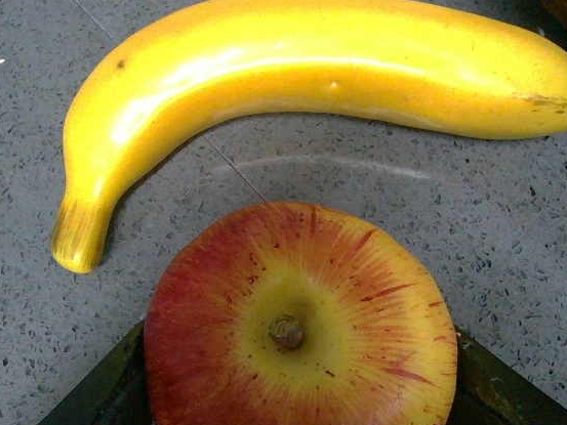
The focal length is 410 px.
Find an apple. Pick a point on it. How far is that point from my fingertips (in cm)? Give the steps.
Where the fingertips would meet: at (284, 327), depth ≈ 10.2 cm
Apple: at (300, 337), depth ≈ 7.8 cm
Ahead = object depth − fingertip depth = 7.8 − 10.2 = -2.4 cm
Right of the fingertips ≈ 0.1 cm
Down from the fingertips ≈ -0.3 cm
Total distance = √(ahead² + right² + down²) = √((-2.4)² + 0.1² + (-0.3)²) = 2.4 cm
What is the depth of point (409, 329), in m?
0.075
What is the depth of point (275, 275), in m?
0.081
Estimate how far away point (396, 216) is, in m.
0.149
